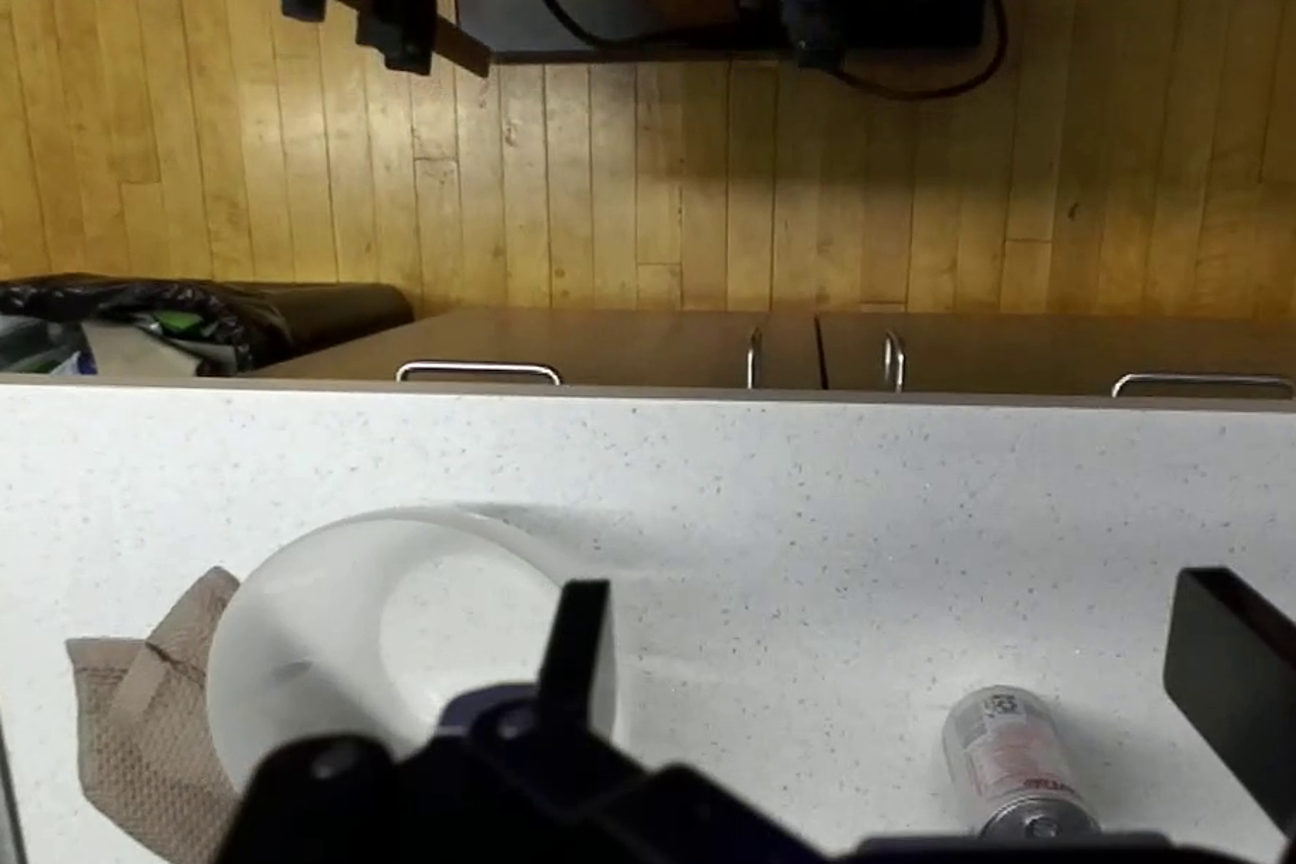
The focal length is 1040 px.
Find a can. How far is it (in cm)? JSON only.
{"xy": [1000, 738], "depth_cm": 48.7}
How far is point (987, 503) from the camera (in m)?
0.51
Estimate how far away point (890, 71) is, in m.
1.25
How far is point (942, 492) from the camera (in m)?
0.52
